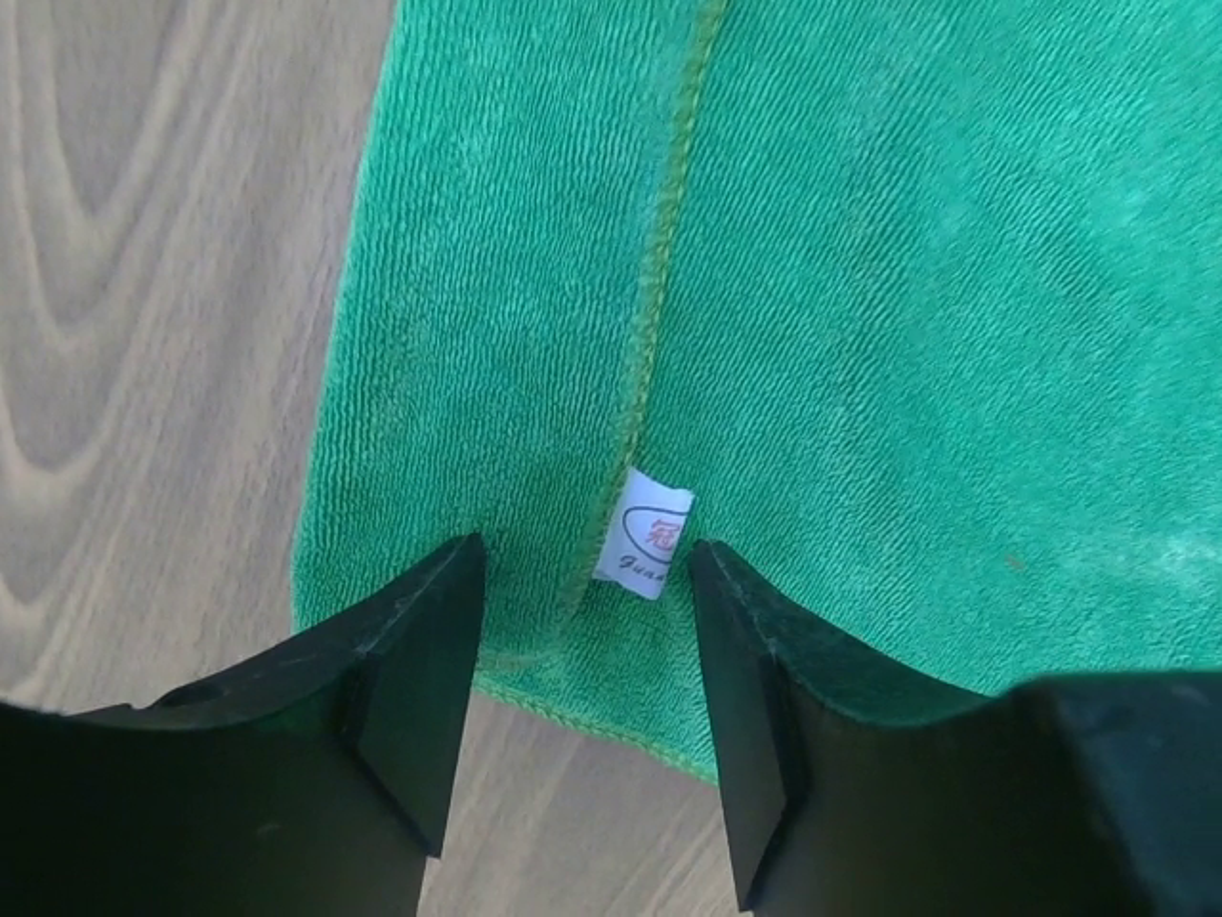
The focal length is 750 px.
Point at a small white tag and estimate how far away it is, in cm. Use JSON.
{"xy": [652, 511], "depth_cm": 15.1}
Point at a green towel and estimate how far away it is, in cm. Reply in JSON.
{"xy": [854, 268], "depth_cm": 13.4}
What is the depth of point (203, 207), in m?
0.135
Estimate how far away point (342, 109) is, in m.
0.128
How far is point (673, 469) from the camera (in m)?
0.149
